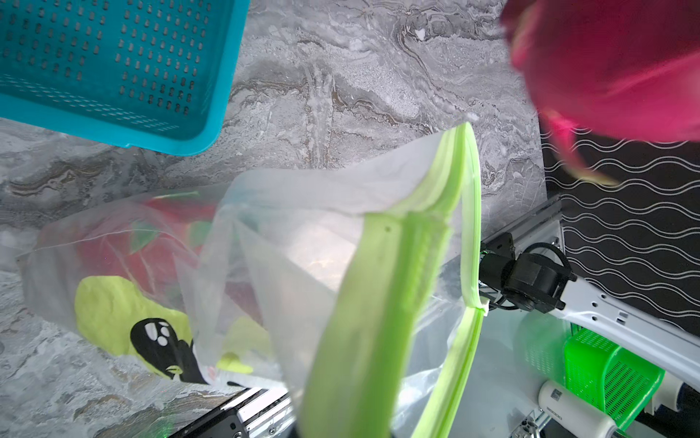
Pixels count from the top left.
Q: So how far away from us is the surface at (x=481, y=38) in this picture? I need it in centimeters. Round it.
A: Roughly 49 centimeters from the viewpoint.
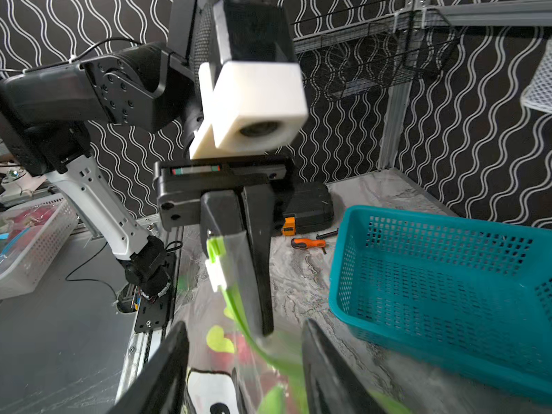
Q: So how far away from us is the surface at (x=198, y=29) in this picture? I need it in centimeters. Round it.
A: Roughly 16 centimeters from the viewpoint.
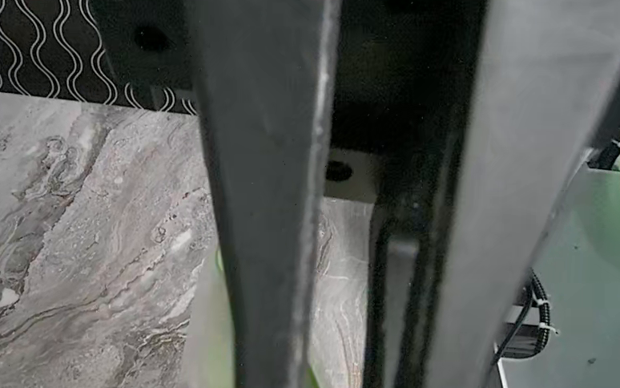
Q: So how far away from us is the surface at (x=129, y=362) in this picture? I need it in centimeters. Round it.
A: Roughly 48 centimeters from the viewpoint.
